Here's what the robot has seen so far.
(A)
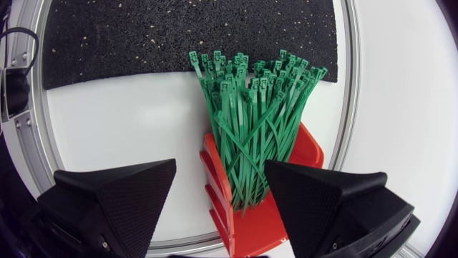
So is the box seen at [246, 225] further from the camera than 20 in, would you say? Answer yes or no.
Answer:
no
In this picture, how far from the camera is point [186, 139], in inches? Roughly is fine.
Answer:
9 in
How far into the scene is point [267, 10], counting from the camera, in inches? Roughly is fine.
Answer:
8 in
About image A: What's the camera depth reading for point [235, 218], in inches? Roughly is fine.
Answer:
11 in
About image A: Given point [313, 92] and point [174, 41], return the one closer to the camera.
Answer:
point [174, 41]
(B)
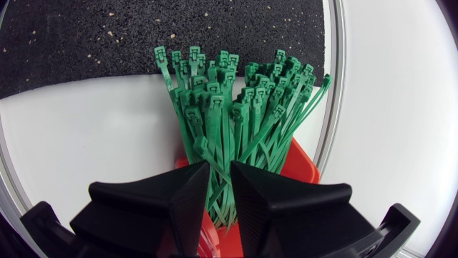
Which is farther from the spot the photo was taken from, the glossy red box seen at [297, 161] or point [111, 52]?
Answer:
the glossy red box seen at [297, 161]
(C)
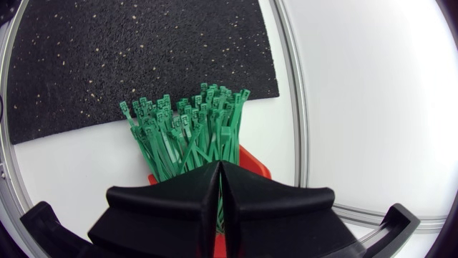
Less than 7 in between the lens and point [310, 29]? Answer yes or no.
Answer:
no
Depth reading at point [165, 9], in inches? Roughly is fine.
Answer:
9 in
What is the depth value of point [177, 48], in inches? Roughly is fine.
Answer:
10 in
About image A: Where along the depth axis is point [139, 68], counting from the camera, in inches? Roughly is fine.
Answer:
7 in
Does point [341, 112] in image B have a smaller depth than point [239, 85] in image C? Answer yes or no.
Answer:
no
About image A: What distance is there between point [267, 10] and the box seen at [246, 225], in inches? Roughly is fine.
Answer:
15 in
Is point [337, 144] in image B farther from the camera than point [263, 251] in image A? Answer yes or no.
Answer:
yes
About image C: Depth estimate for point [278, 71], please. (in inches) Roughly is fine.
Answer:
17 in
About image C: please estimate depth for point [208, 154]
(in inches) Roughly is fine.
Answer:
8 in
